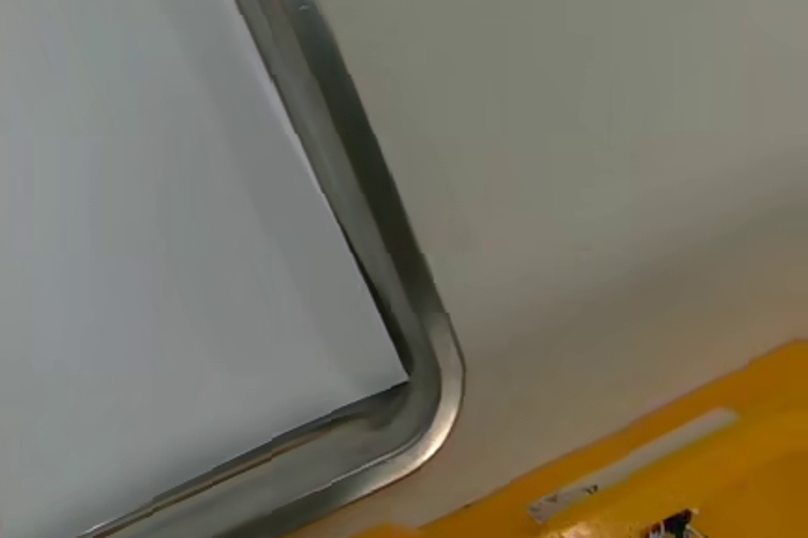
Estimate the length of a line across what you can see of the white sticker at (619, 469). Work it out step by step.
True span ≈ 8.8 cm
Endpoints: (532, 515), (730, 412)
Apparent span = √((730 − 532)² + (515 − 412)²) = 223 px
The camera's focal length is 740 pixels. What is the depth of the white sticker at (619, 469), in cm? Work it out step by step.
Depth = focal length × true span / apparent span = 740 × 8.8 / 223 = 29.2 cm
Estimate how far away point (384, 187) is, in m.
0.26
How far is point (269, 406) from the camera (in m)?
0.29
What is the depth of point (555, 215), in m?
0.30
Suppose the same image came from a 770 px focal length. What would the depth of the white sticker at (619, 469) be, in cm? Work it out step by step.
Depth = focal length × true span / apparent span = 770 × 8.8 / 223 = 30.4 cm
